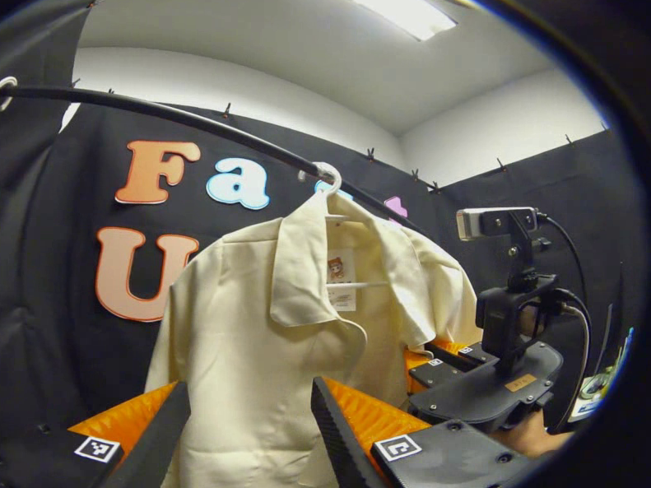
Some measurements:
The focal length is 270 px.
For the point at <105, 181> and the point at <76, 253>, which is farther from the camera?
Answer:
point at <105, 181>
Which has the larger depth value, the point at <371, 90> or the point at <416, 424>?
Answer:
point at <371, 90>
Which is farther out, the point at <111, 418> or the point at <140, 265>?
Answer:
point at <140, 265>
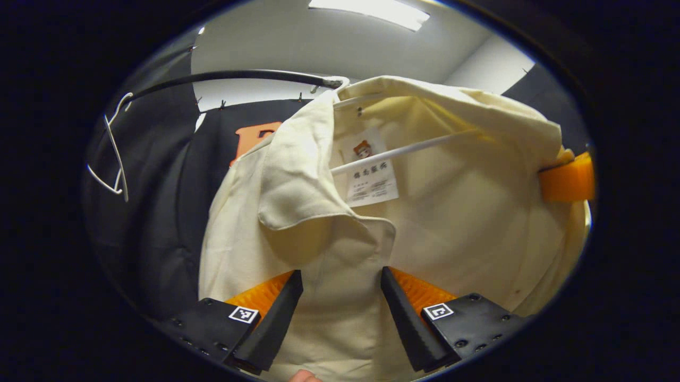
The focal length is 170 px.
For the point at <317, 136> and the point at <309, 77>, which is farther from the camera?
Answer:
point at <309, 77>
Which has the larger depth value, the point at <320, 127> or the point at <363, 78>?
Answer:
point at <363, 78>
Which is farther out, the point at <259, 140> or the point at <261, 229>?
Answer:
point at <259, 140>
